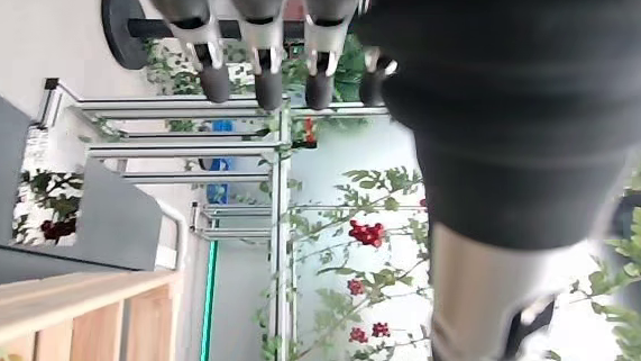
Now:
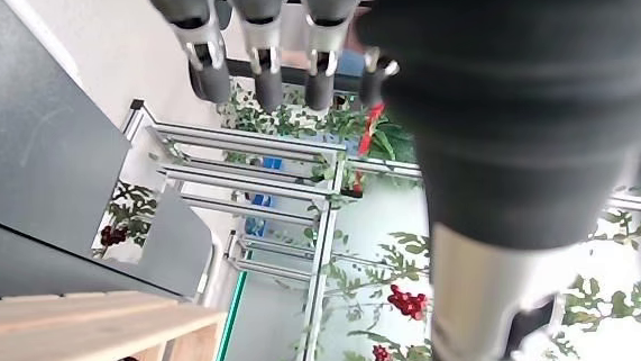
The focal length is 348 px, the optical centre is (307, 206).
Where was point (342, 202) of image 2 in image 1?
[292, 152]
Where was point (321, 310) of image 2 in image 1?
[287, 257]
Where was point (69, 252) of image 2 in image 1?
out of view
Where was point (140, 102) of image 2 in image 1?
[55, 81]
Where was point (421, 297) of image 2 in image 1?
[378, 226]
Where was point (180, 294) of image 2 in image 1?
[136, 269]
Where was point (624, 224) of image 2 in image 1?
hidden
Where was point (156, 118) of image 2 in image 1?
[78, 96]
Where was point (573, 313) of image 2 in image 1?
hidden
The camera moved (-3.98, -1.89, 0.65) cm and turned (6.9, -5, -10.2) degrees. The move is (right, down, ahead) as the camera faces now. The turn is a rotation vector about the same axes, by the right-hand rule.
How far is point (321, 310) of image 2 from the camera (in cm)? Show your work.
In image 1: (287, 257)
Lens distortion: small
Without the rotation = (287, 257) rotated by (-6.9, 5, 10.2) degrees = (304, 299)
Parallax in x = 304 - 321 = -17 px
Pixels from centre = 304 - 307 = -3 px
Depth = (focal length * move right - pixels from centre * move ahead) / parallax = (348 * (-3.98) - (-3) * 0.65) / (-17) = (-1385.04 - (-1.95)) / (-17) = -1383.09 / (-17) = 81.4 cm
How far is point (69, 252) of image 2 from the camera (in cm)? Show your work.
In image 1: out of view, so can't triangulate
Depth by eye ~ 32.9 cm
